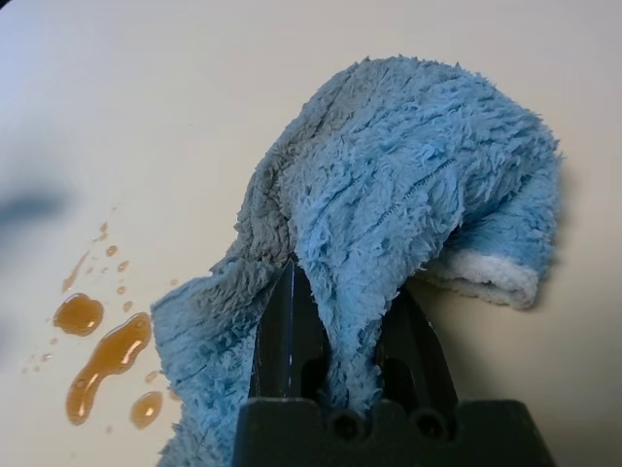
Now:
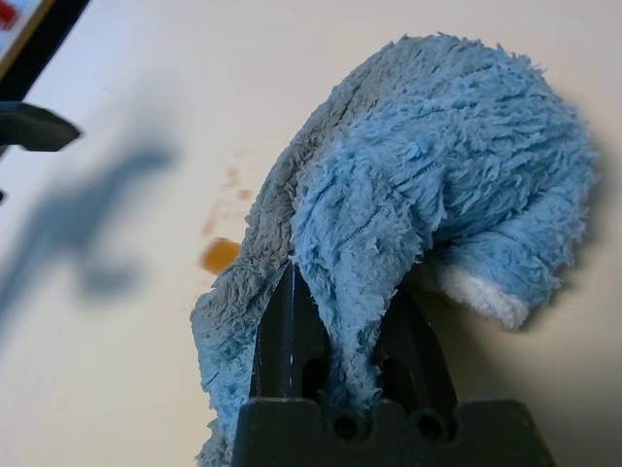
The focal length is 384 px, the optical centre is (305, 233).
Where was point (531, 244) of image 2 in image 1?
moved
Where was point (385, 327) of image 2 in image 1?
on the gripper
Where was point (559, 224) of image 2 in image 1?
moved
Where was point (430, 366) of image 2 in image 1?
on the gripper
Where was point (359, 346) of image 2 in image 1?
moved
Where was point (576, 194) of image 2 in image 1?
moved
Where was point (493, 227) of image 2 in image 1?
moved
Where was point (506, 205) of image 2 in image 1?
moved
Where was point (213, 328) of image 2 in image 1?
moved
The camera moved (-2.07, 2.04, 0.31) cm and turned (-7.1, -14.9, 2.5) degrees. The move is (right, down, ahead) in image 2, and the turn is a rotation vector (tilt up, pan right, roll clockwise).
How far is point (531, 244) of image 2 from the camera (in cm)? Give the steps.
In image 1: it moved, so can't triangulate
Estimated depth ≈ 9.5 cm
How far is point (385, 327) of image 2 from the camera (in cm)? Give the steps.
In image 1: it moves with the camera, so can't triangulate
Estimated depth ≈ 8.5 cm
